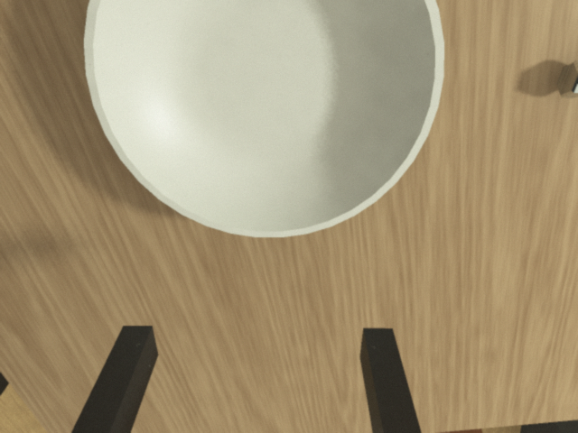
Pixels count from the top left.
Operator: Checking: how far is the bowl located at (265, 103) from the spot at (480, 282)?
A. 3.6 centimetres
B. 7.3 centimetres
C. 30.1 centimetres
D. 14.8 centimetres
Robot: D
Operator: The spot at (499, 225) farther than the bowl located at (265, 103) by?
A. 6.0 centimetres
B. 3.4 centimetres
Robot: B
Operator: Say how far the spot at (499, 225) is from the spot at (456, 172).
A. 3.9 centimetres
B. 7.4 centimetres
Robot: A
